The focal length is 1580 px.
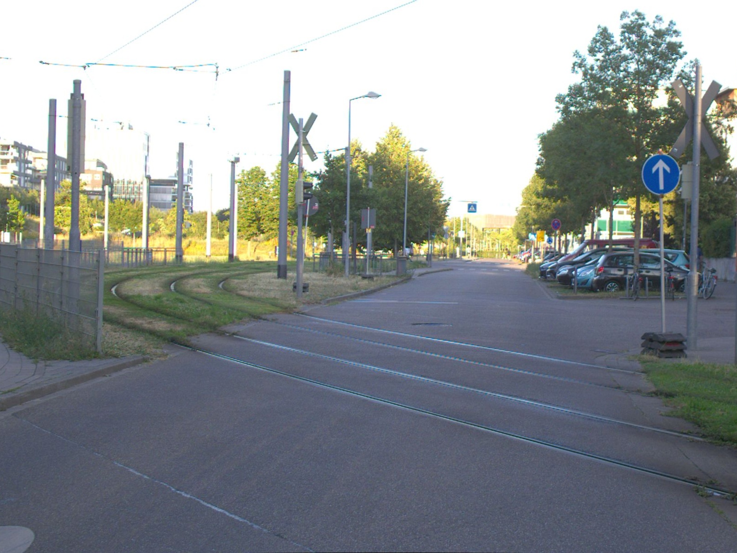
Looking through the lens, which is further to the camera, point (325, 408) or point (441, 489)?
point (325, 408)

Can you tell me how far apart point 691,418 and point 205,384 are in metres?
5.17

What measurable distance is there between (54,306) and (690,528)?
1601 cm

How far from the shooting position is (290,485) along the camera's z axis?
9953 mm

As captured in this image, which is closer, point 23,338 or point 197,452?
point 197,452

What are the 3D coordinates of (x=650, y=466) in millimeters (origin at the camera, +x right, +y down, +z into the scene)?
(2002, 1340, 11213)

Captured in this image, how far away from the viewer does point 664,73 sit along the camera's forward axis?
48.9 meters

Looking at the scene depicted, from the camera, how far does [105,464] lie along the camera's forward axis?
10.9 meters

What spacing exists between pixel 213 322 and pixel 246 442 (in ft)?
49.7

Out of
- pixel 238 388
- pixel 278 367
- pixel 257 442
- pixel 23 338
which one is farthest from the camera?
pixel 23 338

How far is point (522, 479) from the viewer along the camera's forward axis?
10.4m

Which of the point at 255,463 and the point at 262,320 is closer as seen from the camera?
the point at 255,463

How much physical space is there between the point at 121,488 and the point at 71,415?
3.98 meters

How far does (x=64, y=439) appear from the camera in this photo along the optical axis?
1213 centimetres

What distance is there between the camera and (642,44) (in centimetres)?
5016

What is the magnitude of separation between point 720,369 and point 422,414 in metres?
6.16

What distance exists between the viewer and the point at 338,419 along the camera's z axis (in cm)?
1367

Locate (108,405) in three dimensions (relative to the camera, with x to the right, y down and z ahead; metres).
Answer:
(-2.37, 1.17, 14.44)

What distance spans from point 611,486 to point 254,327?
54.7 ft

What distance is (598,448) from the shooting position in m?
12.2

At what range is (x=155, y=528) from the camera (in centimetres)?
856

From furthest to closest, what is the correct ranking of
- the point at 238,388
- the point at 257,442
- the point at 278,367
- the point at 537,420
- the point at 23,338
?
the point at 23,338 > the point at 278,367 > the point at 238,388 > the point at 537,420 > the point at 257,442

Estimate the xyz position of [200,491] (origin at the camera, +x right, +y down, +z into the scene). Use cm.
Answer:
(-104, 132, 976)
